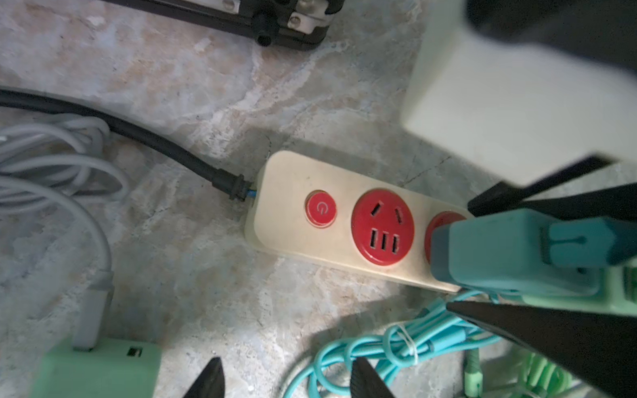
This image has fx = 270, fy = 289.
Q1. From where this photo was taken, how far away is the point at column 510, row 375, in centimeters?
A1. about 19.8 cm

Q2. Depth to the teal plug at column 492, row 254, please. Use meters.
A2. about 0.119 m

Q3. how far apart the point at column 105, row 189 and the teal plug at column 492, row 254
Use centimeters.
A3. about 18.0 cm

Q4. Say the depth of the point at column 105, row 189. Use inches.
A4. about 5.0 in

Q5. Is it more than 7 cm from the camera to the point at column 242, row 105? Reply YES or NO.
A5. YES

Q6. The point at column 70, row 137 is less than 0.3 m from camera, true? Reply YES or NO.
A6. YES

